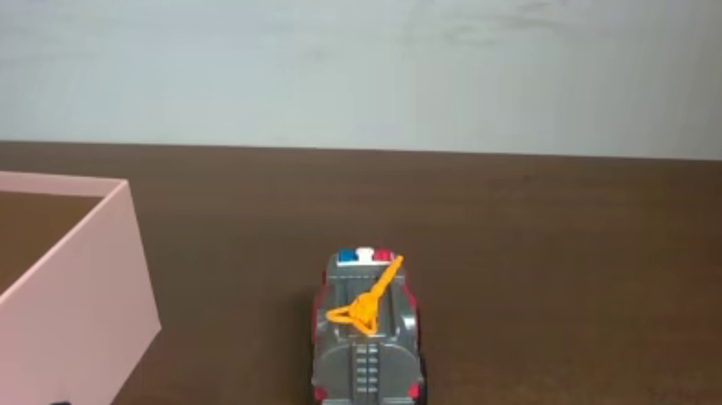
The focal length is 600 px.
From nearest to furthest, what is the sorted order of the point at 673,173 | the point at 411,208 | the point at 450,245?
the point at 450,245, the point at 411,208, the point at 673,173

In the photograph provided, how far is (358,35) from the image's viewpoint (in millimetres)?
573

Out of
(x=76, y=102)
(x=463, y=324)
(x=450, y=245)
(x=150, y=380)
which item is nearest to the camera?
(x=150, y=380)

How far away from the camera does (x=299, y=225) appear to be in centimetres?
48.7

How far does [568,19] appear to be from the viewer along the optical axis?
21.71 inches

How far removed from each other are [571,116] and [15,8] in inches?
21.81

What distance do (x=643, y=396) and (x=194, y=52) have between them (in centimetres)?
48.8

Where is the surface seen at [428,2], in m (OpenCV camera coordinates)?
(0.062, -0.184, 0.554)

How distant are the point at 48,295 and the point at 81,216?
8.1 cm

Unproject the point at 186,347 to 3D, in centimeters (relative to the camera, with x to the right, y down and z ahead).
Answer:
(-10.4, 8.7, 35.8)

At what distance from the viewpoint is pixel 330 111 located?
0.611 m

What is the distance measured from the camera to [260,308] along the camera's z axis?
0.393 m

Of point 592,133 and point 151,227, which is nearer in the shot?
point 151,227

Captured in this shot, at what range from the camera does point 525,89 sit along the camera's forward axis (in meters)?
0.586

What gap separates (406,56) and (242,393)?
0.368 metres

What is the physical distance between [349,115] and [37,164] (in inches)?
12.29

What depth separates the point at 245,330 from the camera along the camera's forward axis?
14.65 inches

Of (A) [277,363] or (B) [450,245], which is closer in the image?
(A) [277,363]

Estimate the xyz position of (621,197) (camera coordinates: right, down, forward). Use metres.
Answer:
(0.234, -0.004, 0.532)

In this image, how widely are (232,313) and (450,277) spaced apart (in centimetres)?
15.2

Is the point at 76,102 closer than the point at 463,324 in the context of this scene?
No

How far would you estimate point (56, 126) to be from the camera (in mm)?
639

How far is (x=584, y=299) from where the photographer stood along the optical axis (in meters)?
0.401
